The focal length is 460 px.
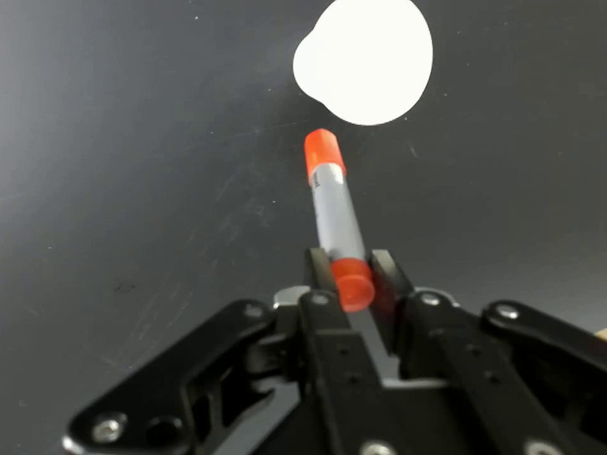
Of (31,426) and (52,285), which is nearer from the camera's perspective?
(52,285)

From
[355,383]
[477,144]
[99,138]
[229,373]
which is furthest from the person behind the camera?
[477,144]

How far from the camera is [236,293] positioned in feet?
1.541

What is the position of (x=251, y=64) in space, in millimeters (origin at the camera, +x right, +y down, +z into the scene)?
(-46, -145, 410)

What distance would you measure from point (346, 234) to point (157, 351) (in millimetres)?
351

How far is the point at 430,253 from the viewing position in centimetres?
51.8

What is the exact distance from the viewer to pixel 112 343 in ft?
1.478

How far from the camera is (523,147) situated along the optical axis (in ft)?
1.669

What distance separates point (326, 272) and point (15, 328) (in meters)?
0.399

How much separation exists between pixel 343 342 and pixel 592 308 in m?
0.614

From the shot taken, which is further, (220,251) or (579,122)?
(579,122)

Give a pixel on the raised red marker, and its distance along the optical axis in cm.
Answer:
(339, 218), 19.2 cm

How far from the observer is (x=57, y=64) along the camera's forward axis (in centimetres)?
36.9

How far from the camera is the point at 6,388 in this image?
1.427 ft

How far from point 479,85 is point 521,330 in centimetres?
41.1

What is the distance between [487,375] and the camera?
0.093 metres

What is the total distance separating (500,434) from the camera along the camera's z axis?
76 mm

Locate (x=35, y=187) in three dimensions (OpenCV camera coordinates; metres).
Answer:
(-0.236, -0.035, 0.392)
